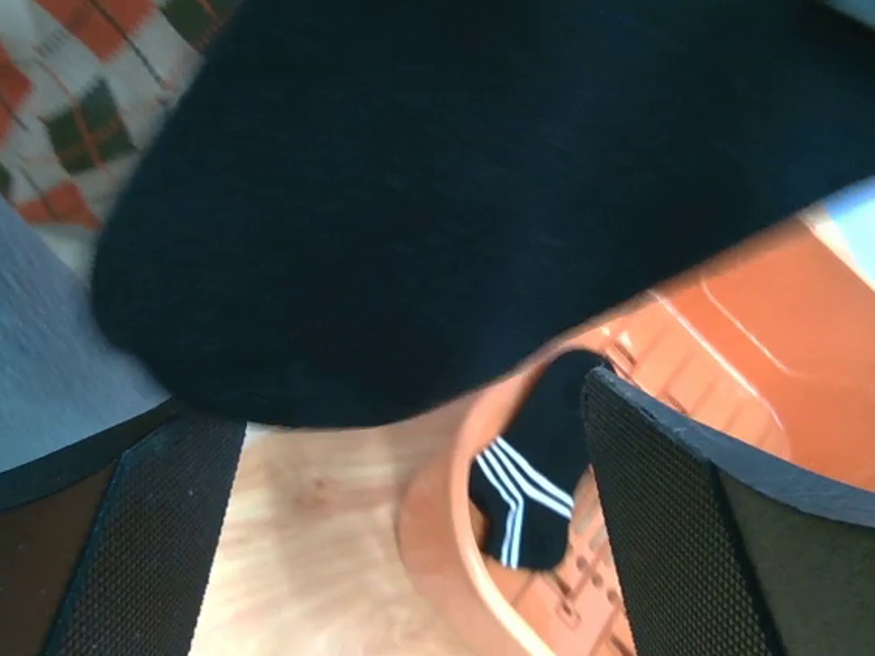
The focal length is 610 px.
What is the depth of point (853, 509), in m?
0.07
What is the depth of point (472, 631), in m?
0.35
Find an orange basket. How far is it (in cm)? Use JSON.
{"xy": [772, 347], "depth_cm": 52.8}
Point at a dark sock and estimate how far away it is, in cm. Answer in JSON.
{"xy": [525, 477], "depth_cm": 44.9}
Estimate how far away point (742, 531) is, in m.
0.08
